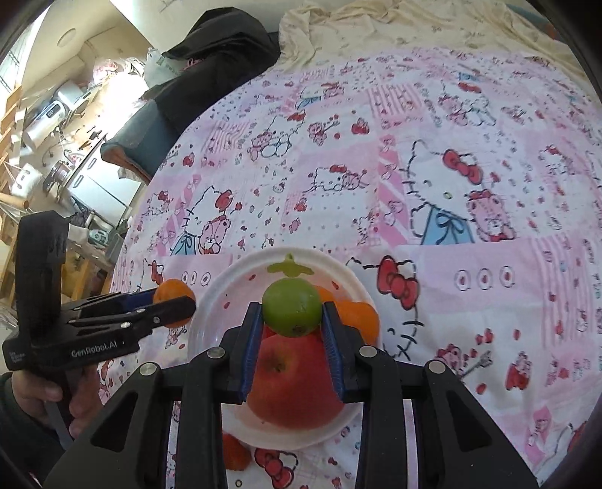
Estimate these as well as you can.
the spot at pixel (110, 199) to the spot at pixel (282, 348) depth separation - 1.71 metres
depth to the spot at pixel (333, 107) - 0.34 metres
lens-to-spot at pixel (313, 309) distance - 0.12 metres
farther-by the spot at pixel (295, 130) vs the spot at pixel (368, 318) - 0.20 metres
distance camera to the spot at pixel (301, 282) - 0.13 metres
est. distance the spot at pixel (301, 282) to the spot at pixel (368, 318) - 0.06 metres
